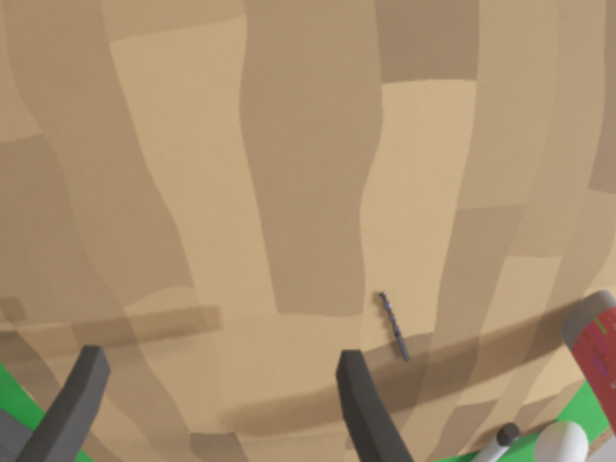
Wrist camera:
Question: Need depth of the marker located at (487, 455) from the camera. Report lengths in metres.
Answer: 0.262

Question: Estimate depth: the ball located at (559, 449). Report lengths in metres.
Answer: 0.242

Question: Find the distance between the point at (551, 77) and the camera. Report lengths in metres.
Answer: 0.112

Question: Can you tell how far the point at (414, 120) is from the camera, in metres?
Answer: 0.118

Question: Which has the lower depth value, the point at (177, 205) or the point at (436, 442)?
Answer: point at (177, 205)

Question: Does the point at (474, 305) or the point at (468, 421) sit farther from the camera?
Answer: point at (468, 421)

Question: Next, the distance between the ball located at (559, 449) and the marker located at (487, 455). Report lengths in metres.
Answer: 0.072

Question: Estimate the distance between the camera and the point at (213, 113). Report lengths in metres.
Answer: 0.110

